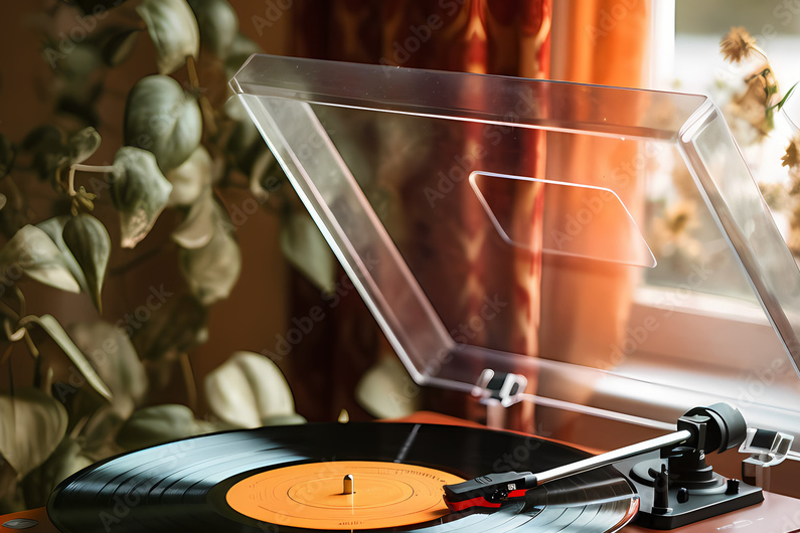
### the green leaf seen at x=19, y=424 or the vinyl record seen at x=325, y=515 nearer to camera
The vinyl record.

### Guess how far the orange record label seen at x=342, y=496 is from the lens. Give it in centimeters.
94.7 cm.

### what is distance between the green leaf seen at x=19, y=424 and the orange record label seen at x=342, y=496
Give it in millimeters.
279 mm.

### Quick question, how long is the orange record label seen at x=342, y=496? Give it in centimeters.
12.1 cm.

